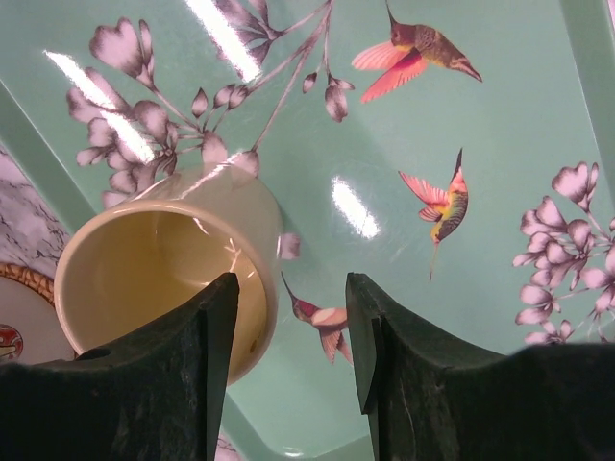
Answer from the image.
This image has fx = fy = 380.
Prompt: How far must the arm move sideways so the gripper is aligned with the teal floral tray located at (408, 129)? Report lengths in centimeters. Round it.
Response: 7 cm to the right

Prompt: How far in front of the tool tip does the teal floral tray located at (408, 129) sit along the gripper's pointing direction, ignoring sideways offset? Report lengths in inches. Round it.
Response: ~4 in

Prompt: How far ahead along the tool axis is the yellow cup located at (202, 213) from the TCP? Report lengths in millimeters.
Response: ~6 mm

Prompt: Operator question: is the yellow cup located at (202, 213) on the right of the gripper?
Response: no

